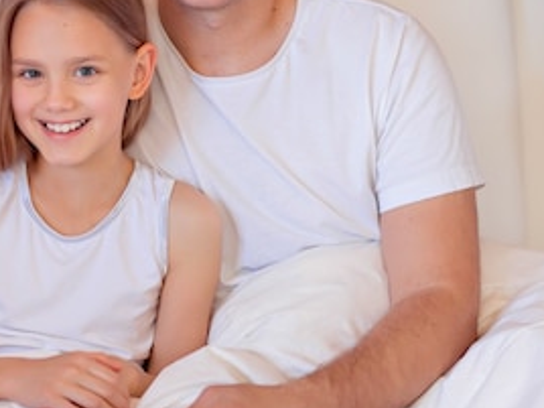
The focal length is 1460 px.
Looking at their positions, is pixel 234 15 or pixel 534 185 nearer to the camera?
pixel 234 15

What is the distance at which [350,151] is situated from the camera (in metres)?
1.80

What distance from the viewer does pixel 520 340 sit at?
62.5 inches

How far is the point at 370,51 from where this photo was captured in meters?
1.80

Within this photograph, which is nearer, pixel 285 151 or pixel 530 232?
pixel 285 151

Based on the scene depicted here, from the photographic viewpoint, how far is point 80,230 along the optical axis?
5.68ft

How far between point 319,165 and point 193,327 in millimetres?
255

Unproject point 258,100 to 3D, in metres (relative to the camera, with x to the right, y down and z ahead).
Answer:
(-0.02, -0.13, 1.80)

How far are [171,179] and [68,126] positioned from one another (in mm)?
173

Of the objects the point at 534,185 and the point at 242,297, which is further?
the point at 534,185

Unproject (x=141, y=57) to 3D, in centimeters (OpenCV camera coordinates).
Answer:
(-15, -17, 170)

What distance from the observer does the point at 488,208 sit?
211 cm

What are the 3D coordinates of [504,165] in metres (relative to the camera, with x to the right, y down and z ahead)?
(0.33, -0.06, 2.11)

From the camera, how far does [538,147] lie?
218 cm

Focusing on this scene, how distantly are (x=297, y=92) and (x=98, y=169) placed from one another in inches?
10.5

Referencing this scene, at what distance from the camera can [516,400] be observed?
5.06ft

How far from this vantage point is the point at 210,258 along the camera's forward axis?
1745mm

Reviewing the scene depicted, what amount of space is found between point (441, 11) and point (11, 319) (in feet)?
2.53

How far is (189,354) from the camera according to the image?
1.68 metres

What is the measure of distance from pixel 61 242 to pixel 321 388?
37 centimetres

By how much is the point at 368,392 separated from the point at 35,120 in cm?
48
